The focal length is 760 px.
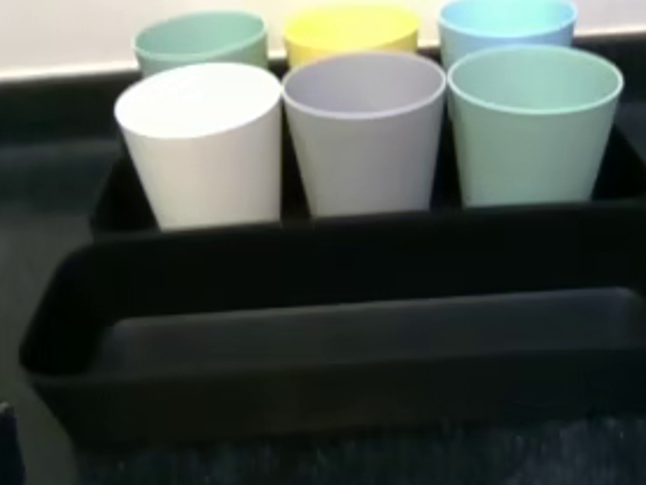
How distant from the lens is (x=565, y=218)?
320mm

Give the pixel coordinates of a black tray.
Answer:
(378, 357)

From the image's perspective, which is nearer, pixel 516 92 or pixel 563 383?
pixel 563 383

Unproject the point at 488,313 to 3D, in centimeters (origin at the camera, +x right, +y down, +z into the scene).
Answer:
(7.4, 3.1, 33.7)

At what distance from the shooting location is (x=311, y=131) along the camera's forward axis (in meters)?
0.33

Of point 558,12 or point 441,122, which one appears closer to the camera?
point 441,122

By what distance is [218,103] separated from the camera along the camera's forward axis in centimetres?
36.4

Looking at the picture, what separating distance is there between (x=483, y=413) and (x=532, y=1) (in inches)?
10.07

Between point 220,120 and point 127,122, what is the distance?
0.04 m

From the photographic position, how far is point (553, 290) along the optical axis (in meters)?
0.34

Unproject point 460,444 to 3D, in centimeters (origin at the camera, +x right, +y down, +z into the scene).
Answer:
(5.2, 7.5, 28.3)

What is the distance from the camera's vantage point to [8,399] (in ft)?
1.06

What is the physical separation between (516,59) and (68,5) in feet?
0.90

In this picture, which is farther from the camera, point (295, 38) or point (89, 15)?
point (89, 15)

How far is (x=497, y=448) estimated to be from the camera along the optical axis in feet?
0.92

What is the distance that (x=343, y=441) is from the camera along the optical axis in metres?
0.29

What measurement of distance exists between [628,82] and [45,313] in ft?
1.24

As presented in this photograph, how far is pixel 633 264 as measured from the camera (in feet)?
1.08
